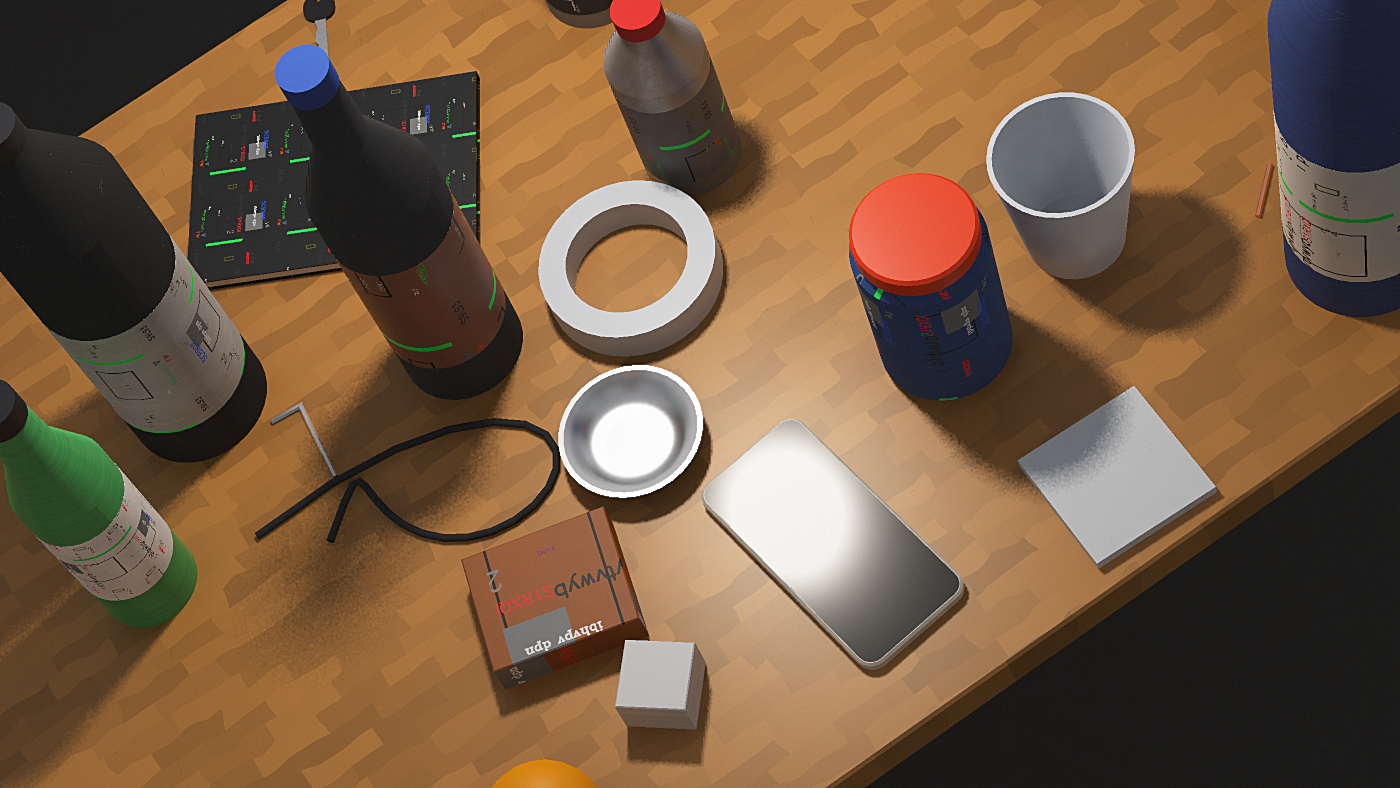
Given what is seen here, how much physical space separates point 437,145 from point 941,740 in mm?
751

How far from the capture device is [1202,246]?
170.6 cm

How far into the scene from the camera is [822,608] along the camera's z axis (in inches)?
64.56

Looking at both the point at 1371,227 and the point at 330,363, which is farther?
the point at 330,363

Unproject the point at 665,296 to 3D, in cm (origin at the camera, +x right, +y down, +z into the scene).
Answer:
(-2.1, -5.8, 174.0)

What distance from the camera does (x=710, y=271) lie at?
1742mm

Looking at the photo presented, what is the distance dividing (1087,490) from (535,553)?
317 mm

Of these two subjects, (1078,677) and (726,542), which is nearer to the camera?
(726,542)

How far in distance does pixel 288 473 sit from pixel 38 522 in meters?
0.192

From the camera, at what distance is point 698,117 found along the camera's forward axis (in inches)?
68.31

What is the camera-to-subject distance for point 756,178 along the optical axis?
1.795 m

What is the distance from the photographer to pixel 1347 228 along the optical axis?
158.1cm

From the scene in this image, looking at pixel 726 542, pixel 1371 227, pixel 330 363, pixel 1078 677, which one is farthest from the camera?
pixel 1078 677

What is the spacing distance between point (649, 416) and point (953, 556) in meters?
0.206

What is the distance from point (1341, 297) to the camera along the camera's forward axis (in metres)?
1.649

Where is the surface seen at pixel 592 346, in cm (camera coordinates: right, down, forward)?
(-6.5, -2.9, 175.5)

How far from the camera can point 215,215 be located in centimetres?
185.7
